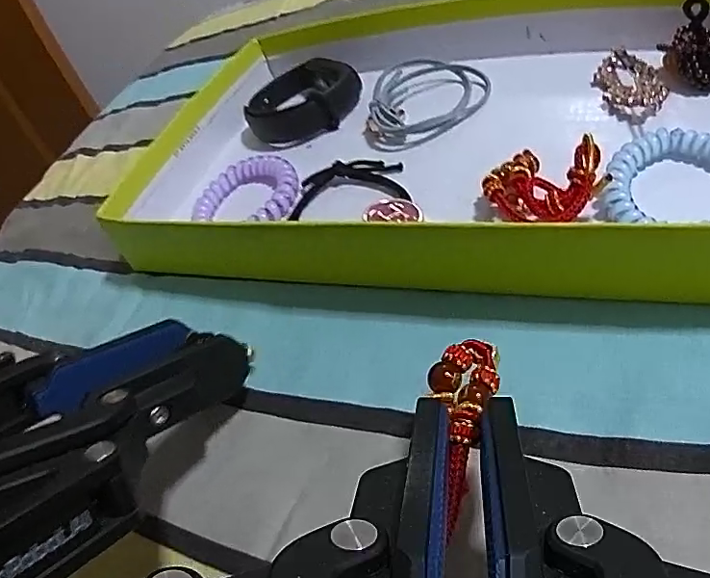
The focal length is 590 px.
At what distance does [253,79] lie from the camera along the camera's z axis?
1.050 ft

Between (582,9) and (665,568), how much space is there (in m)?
0.240

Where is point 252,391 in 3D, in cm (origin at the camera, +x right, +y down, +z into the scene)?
(-3.4, 3.3, 19.1)

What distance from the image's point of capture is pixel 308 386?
0.602 ft

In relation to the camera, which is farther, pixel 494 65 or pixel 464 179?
pixel 494 65

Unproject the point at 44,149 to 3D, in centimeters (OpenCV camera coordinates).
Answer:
(-62.8, -26.3, 104.5)

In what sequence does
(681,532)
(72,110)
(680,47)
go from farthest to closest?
1. (72,110)
2. (680,47)
3. (681,532)

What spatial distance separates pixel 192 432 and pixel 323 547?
0.122 meters

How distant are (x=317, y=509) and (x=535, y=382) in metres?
0.068

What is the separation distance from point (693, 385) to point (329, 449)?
10.1 centimetres

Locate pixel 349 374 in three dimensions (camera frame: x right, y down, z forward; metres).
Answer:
(-0.002, 0.026, 0.180)

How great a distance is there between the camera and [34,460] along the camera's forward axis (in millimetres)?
114

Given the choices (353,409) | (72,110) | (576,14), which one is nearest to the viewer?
(353,409)

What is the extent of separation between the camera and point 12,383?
0.162 meters

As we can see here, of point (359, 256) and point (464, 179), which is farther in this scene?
point (464, 179)

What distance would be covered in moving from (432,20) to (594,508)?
234 mm

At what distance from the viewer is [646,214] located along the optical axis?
171 mm

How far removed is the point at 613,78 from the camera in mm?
217

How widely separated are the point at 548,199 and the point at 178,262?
14.6cm

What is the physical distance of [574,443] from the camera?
0.451 feet

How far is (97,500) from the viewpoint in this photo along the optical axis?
111mm

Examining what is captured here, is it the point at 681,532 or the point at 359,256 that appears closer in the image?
the point at 681,532

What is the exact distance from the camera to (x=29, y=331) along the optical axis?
273 mm
